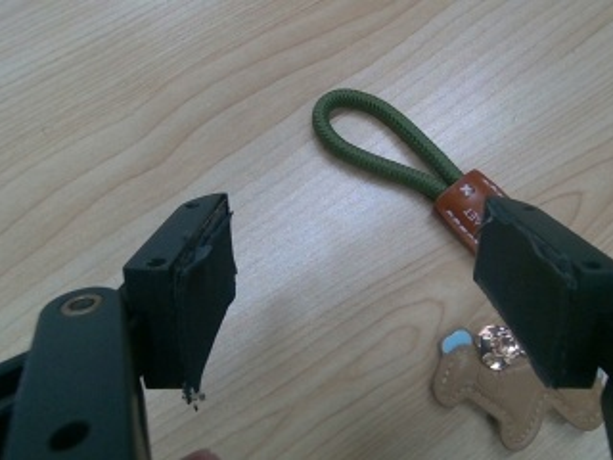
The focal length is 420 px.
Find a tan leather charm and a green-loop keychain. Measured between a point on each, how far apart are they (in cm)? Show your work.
Tan leather charm: at (508, 391), depth ≈ 14.0 cm
Green-loop keychain: at (456, 190), depth ≈ 15.9 cm
Gap across the image ≈ 7.1 cm
Depth gap = 15.9 − 14.0 = 1.9 cm
Distance = √(gap across the image² + depth gap²) = √(7.1² + 1.9²) = 7.3 cm
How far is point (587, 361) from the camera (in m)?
0.075
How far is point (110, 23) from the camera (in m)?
0.194
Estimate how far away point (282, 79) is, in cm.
18.8
